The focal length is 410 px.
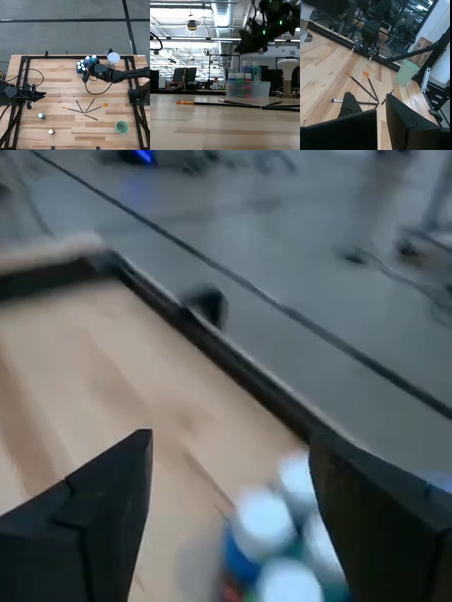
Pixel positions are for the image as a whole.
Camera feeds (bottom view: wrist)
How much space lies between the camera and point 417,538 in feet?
0.21

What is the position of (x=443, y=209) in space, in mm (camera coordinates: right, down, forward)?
(1888, -1448, 3705)

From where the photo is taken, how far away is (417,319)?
2.50 metres

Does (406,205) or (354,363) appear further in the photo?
(406,205)

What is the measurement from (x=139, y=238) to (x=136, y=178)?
5.446ft

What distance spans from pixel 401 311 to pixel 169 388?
8.044 ft

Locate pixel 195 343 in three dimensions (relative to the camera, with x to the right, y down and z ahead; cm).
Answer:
(-3.7, -3.7, 47.9)

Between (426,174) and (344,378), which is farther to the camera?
(426,174)

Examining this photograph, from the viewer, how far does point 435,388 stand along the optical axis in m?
1.99

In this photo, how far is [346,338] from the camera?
2231 millimetres

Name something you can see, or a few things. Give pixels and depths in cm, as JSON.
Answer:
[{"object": "caps", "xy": [268, 523], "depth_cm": 19.2}]

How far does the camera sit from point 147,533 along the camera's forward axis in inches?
11.37

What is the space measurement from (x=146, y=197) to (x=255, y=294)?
76.80 inches

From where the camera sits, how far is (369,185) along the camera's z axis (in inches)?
192.49

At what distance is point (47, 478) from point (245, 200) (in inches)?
159.97

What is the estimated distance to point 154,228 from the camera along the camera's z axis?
3181 mm

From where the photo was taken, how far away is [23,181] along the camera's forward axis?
3785 mm

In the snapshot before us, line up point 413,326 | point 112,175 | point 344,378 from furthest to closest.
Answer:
point 112,175, point 413,326, point 344,378
